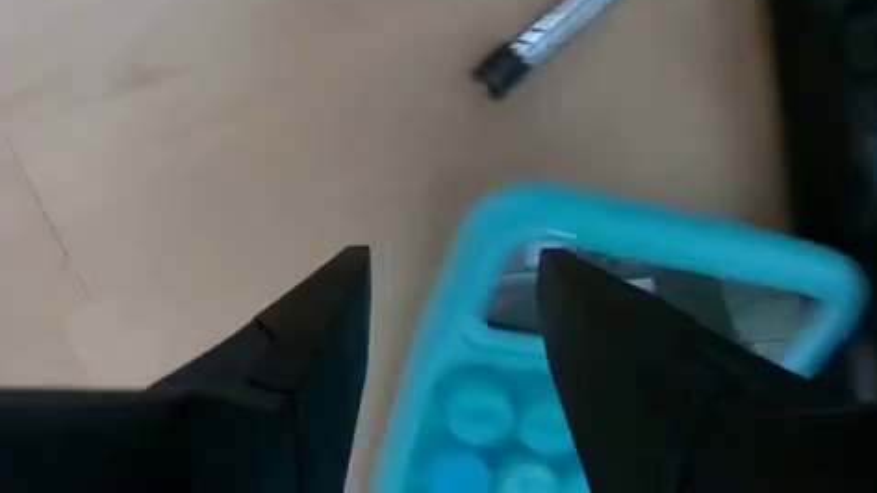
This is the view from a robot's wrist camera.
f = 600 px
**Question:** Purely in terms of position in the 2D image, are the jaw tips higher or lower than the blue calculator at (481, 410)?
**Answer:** higher

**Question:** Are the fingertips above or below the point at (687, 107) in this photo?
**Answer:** below

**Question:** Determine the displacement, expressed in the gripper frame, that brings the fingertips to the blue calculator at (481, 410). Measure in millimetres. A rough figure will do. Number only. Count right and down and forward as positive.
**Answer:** [11, 63, 32]

